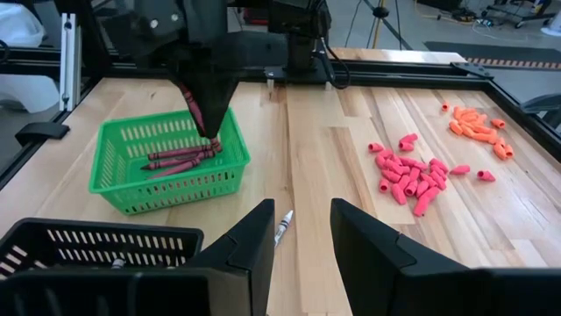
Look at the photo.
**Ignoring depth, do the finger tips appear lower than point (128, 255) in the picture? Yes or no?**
No.

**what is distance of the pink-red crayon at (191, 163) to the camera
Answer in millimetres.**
Its depth is about 357 millimetres.

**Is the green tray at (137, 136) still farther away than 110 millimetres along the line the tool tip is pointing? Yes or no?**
yes

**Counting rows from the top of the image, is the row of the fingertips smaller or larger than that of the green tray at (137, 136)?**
The row number is larger for the fingertips.

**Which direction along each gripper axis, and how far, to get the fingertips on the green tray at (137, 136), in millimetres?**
Using the gripper's own axes, the move from the fingertips to the green tray at (137, 136) is 186 millimetres left, 40 millimetres down and 240 millimetres forward.

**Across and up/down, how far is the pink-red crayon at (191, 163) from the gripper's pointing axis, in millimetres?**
It's 122 millimetres left and 74 millimetres down in the gripper's frame.

